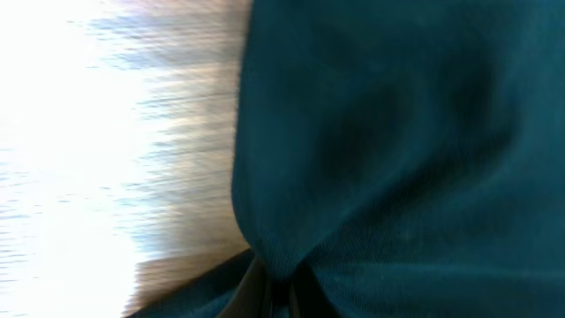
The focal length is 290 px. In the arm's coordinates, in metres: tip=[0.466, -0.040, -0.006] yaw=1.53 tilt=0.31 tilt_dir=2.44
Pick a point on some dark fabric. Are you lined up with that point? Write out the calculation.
Dark fabric: at (399, 185)
Going straight down, the gripper lands at: (277, 250)
Error right in the image ≈ 0.049 m
Error up in the image ≈ 0.020 m
Image right, in the arm's axes = (cos(yaw), sin(yaw)) = (cos(1.53), sin(1.53)) = (0.041, 0.999)
Image up, in the arm's axes = (-sin(yaw), cos(yaw)) = (-0.999, 0.041)
Move = error right * image right + error up * image up = 0.049 * (0.041, 0.999) + 0.020 * (-0.999, 0.041) = (-0.018, 0.050) m
Goal = tip + move = (0.466, -0.040) + (-0.018, 0.050) = (0.448, 0.010) m
Distance to move = sqrt((-0.018)^2 + 0.050^2) = 0.053 m
Lined up (within 0.02 m)? 0.053 >= 0.02, so no
